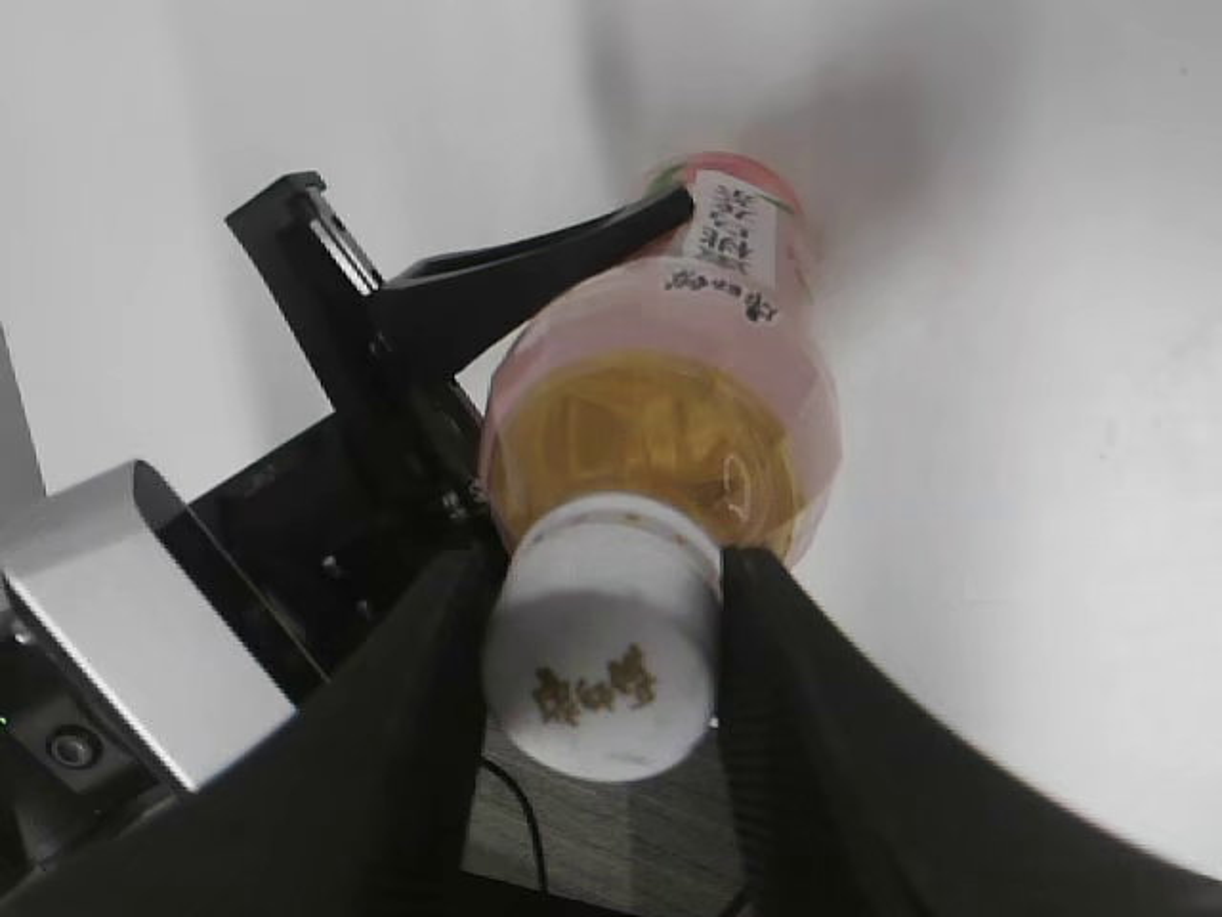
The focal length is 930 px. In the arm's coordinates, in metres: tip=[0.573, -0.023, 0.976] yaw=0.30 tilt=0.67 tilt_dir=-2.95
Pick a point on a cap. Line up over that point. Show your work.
Cap: at (602, 652)
Where the gripper would land: (606, 620)
Gap right in the image ≈ 0.007 m
Gap up in the image ≈ 0.002 m
Image right, in the arm's axes = (cos(yaw), sin(yaw)) = (cos(0.30), sin(0.30)) = (0.955, 0.296)
Image up, in the arm's axes = (-sin(yaw), cos(yaw)) = (-0.296, 0.955)
Move = gap right × image right + gap up × image up = 0.007 × (0.955, 0.296) + 0.002 × (-0.296, 0.955) = (0.006, 0.004) m
Goal = tip + move = (0.573, -0.023) + (0.006, 0.004) = (0.579, -0.019) m
Distance to move = √(0.006² + 0.004²) = 0.007 m
Lined up before moving (within 0.02 m)? 0.007 < 0.02, so yes
